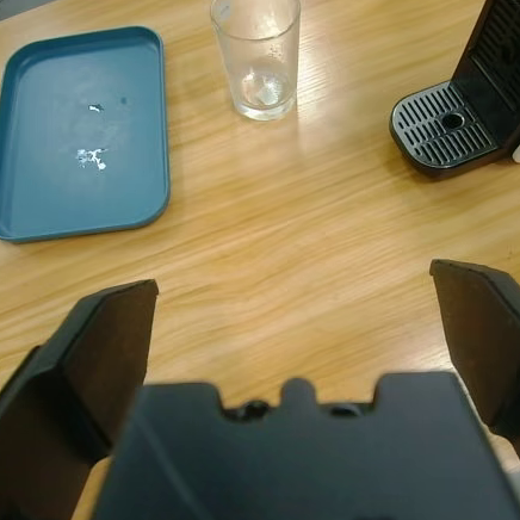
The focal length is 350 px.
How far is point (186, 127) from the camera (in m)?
0.35
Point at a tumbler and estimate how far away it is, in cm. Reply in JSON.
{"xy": [254, 54], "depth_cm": 28.1}
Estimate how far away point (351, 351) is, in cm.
28.7
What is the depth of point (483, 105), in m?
0.30
